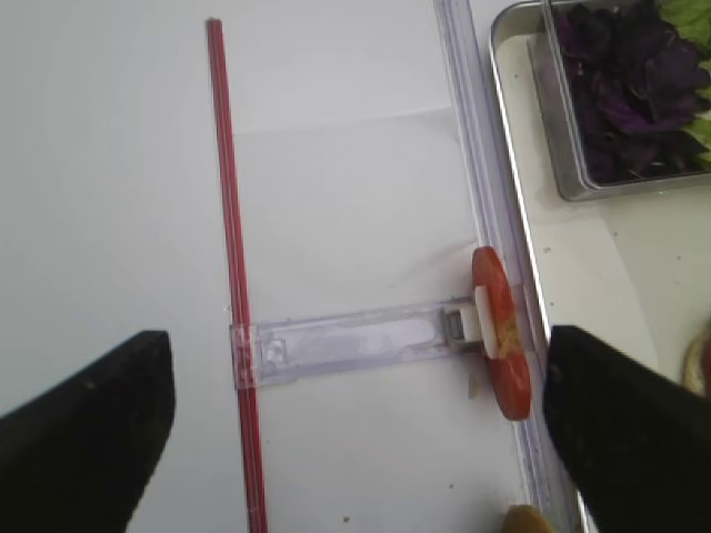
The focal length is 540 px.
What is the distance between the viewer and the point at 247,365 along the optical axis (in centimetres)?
33.8

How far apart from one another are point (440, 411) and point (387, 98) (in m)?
0.209

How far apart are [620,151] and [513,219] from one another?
78 mm

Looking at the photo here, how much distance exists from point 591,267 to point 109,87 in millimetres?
341

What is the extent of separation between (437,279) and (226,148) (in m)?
0.165

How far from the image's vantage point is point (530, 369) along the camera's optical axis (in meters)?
0.110

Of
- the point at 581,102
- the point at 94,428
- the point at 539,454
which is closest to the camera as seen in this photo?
the point at 94,428

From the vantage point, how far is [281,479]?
327 mm

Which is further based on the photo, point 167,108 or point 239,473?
point 167,108

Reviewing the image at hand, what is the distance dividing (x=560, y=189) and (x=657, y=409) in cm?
30.0

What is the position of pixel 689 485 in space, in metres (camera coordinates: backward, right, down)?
(-0.062, 0.037, 0.028)

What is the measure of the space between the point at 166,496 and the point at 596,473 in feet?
0.244

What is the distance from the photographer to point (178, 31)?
1.245ft

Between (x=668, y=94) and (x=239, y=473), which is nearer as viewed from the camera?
(x=239, y=473)

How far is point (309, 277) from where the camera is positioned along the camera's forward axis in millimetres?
350

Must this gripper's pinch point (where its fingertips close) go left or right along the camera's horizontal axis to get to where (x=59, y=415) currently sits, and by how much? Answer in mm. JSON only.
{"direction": "left", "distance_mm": 45}

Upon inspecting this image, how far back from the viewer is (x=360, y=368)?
1.115 feet

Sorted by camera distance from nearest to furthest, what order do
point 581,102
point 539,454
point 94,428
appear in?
point 94,428 → point 539,454 → point 581,102

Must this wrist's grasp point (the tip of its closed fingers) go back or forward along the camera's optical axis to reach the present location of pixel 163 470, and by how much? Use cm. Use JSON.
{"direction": "back", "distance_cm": 2.2}

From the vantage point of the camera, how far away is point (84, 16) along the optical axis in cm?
37.9

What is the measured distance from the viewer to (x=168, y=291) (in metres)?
0.346

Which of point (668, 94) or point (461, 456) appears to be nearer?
point (461, 456)

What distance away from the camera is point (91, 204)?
0.355 meters

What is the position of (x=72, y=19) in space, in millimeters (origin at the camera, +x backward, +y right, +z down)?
(-379, -196, -153)

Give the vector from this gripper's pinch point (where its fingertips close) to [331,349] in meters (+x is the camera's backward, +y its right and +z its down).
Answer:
(-0.221, -0.017, 0.040)

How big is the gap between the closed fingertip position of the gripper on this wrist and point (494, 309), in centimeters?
18.6

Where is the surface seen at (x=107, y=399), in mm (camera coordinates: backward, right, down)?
(-87, -40, 25)
